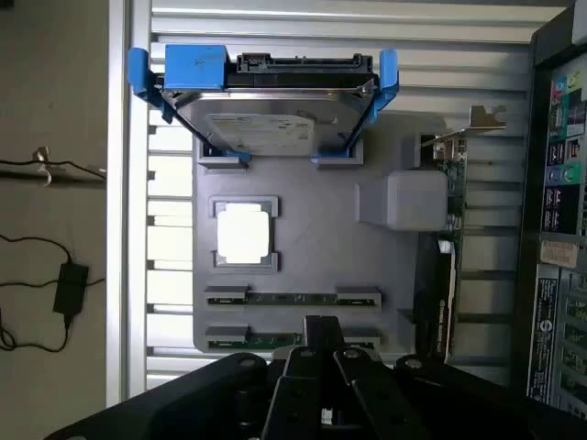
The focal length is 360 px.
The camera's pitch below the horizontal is 88 deg.
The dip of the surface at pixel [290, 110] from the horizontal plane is 88 deg.
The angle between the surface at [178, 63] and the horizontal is 2 deg.
